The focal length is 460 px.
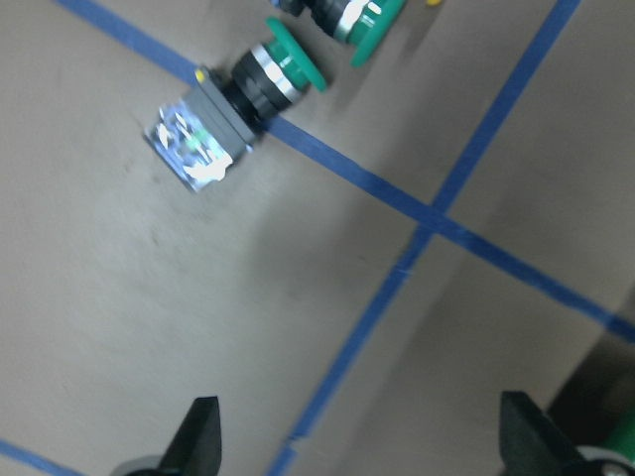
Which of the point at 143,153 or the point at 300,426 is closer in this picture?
the point at 143,153

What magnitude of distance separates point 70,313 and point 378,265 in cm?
17.7

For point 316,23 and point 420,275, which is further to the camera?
point 420,275

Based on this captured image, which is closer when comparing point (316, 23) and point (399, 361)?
point (316, 23)

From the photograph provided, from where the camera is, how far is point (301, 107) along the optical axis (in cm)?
23.7

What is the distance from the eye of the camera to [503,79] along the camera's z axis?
0.235 metres

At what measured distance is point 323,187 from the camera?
0.811ft

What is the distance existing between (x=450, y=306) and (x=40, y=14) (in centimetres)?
26.3

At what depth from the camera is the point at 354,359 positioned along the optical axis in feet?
0.892

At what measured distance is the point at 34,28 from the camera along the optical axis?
0.226m

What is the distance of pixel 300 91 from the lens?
0.732 ft

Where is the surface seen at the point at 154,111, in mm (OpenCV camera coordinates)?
(-85, -66, 236)

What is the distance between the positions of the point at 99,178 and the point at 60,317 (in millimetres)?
86

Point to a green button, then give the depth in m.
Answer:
(268,80), 0.211 m

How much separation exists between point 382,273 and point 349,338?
44 mm

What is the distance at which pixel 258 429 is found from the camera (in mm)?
283

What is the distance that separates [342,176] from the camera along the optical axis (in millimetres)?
246

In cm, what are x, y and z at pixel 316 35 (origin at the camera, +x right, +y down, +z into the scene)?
(-0.2, -10.2, 22.9)
